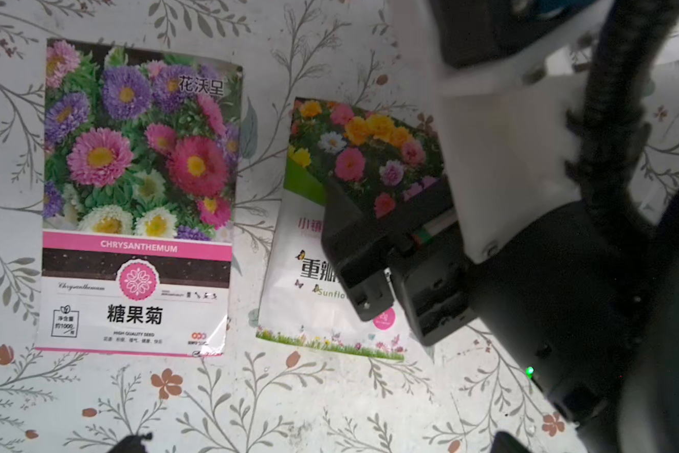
Is the chrysanthemum packet at (142, 111)'s width under 20 cm?
Answer: Yes
Camera distance of the sunflower packet at (350, 146)? In centimeters, please. Leave out the unit.
Answer: 22.1
